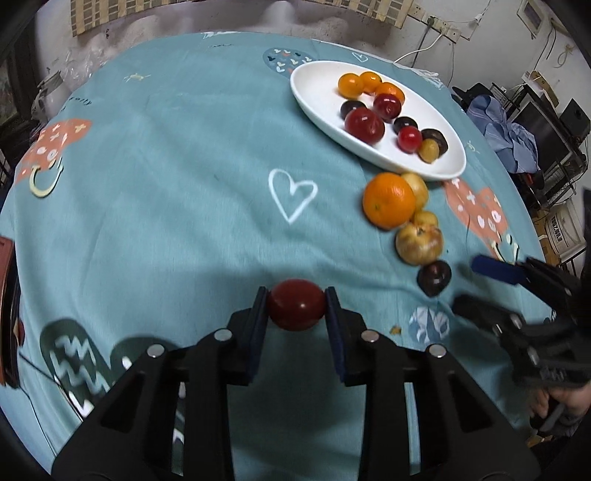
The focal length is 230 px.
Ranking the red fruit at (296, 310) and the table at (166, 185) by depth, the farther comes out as the table.
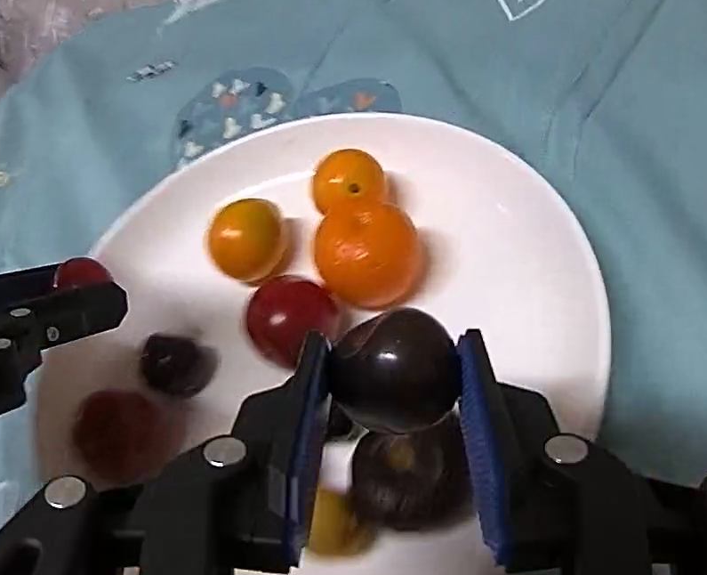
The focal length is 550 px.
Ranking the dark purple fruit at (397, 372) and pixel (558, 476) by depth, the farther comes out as the dark purple fruit at (397, 372).
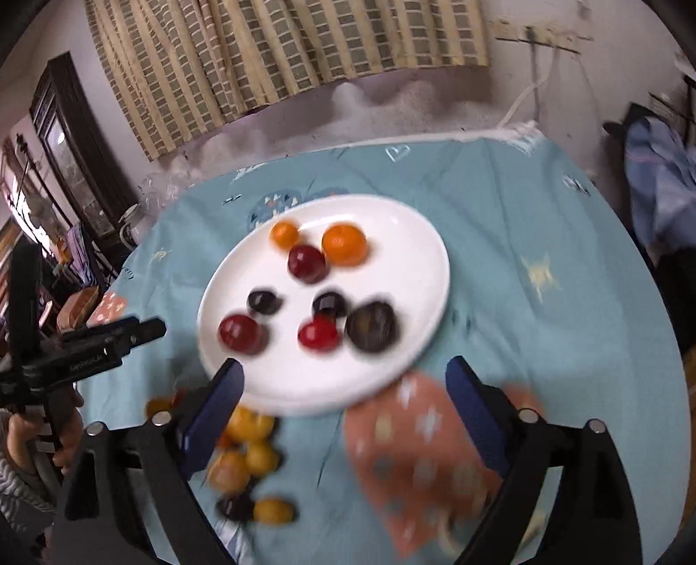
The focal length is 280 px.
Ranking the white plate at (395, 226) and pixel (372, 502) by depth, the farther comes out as the white plate at (395, 226).
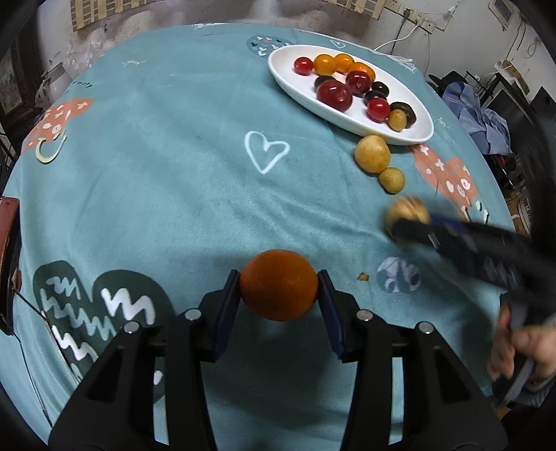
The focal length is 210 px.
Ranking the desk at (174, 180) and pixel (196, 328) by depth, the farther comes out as the desk at (174, 180).
